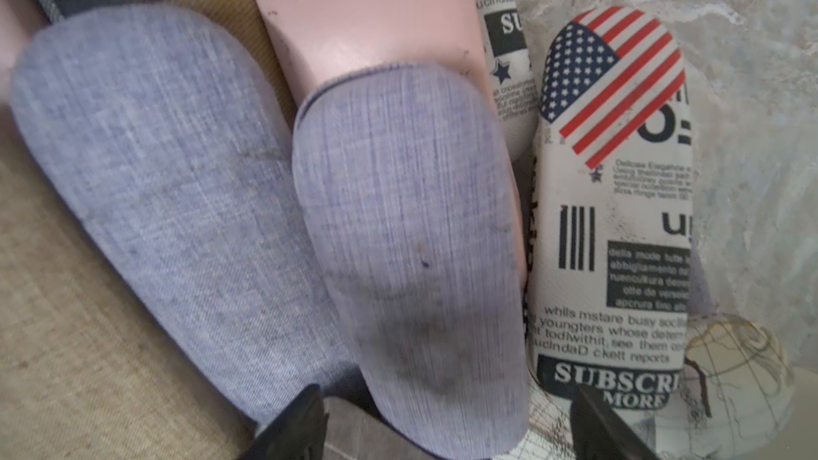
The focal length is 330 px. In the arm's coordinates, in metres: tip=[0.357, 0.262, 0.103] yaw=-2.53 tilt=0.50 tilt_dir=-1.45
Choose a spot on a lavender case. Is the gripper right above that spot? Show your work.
Lavender case: pixel (409, 227)
Where the gripper would land: (433, 373)
Gap right in the picture ~ -0.011 m
Gap up in the picture ~ 0.045 m
Picture right, in the arm's axes = (cos(yaw), sin(yaw)) = (cos(-2.53), sin(-2.53)) = (-0.819, -0.574)
Picture up, in the arm's axes = (-sin(yaw), cos(yaw)) = (0.574, -0.819)
Move = gap right * picture right + gap up * picture up = -0.011 * (-0.819, -0.574) + 0.045 * (0.574, -0.819) = (0.035, -0.031) m
Target = tip + move = (0.357, 0.262) + (0.035, -0.031) = (0.392, 0.231) m
Distance to move = sqrt(0.035**2 + (-0.031)**2) = 0.047 m
Lined up (within 0.02 m)? 0.047 >= 0.02, so no
